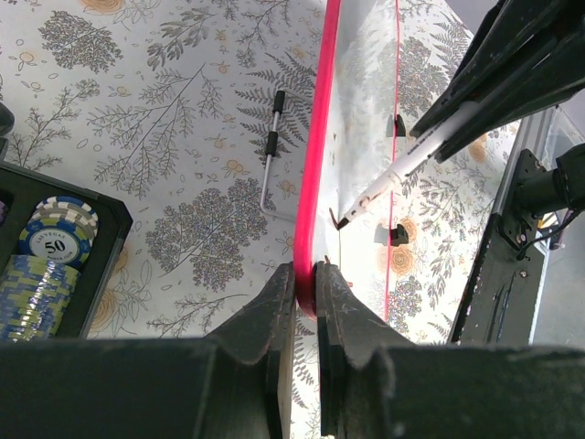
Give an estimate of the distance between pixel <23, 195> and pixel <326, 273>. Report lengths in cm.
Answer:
23.1 cm.
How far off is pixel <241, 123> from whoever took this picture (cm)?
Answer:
41.2 cm.
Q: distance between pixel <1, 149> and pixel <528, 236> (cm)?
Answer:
64.4 cm.
